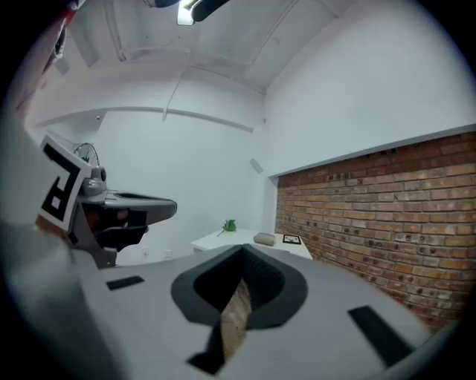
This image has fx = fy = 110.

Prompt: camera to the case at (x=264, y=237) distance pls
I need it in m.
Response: Around 0.79 m

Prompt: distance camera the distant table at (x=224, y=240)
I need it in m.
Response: Around 0.83 m

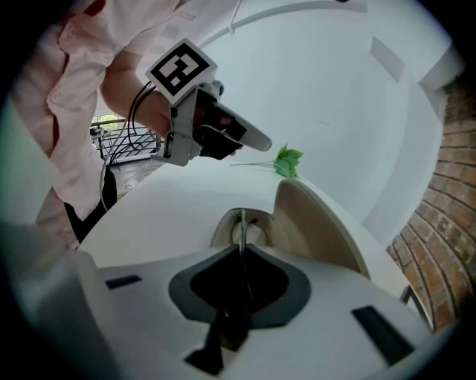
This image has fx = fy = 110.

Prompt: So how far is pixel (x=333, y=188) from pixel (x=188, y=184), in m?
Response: Around 0.71 m

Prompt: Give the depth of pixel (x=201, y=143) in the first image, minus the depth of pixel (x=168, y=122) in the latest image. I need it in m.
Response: 1.21 m

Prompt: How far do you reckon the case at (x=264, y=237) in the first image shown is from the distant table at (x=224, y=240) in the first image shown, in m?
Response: Around 0.31 m

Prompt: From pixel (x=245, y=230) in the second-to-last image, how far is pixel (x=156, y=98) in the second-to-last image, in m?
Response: Around 2.10 m

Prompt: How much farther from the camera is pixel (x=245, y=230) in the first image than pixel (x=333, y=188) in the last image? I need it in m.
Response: 0.65 m

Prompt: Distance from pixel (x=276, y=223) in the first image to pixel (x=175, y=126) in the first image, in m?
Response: Around 1.83 m

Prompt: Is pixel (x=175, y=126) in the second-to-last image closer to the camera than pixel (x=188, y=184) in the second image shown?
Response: No

